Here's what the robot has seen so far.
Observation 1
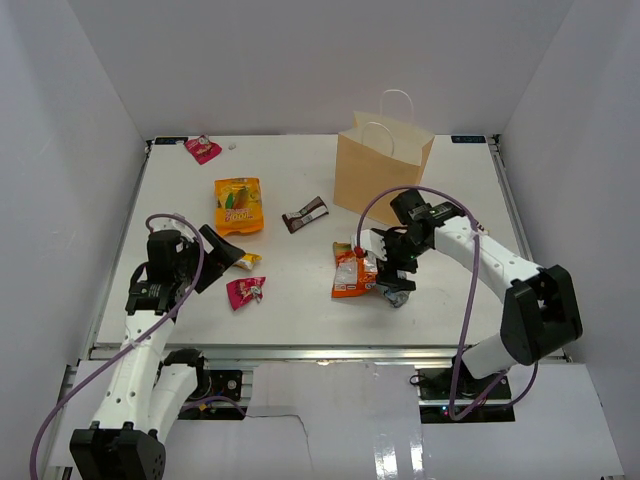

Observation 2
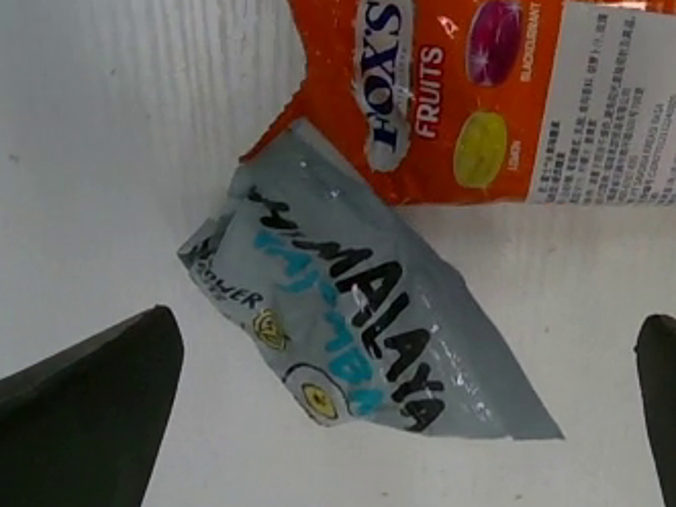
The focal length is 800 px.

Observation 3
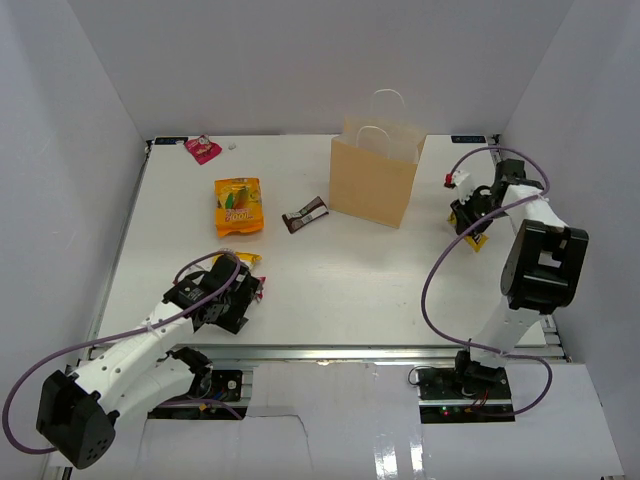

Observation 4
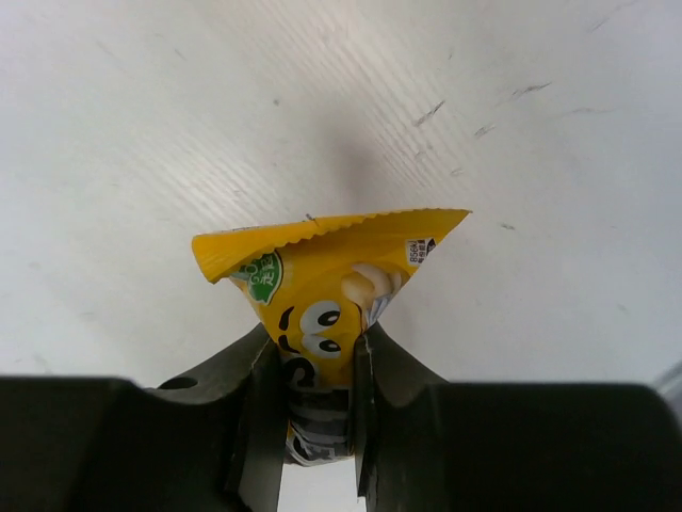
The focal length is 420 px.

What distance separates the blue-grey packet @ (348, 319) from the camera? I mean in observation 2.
Around 18 centimeters.
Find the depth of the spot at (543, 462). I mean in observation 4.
Around 3 centimeters.
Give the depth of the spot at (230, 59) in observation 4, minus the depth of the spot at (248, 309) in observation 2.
-3 centimeters.
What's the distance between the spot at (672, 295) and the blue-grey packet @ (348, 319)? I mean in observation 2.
Around 10 centimeters.
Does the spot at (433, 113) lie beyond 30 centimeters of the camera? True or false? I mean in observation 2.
False.
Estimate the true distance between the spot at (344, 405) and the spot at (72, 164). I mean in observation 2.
Around 10 centimeters.
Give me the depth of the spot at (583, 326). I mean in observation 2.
Around 23 centimeters.
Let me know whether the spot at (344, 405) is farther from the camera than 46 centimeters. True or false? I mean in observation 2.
False.
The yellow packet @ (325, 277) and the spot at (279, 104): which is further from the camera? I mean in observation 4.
The spot at (279, 104).
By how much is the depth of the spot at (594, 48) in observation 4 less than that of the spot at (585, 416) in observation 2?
8 centimeters.
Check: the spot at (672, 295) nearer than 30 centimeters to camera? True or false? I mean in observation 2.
True.
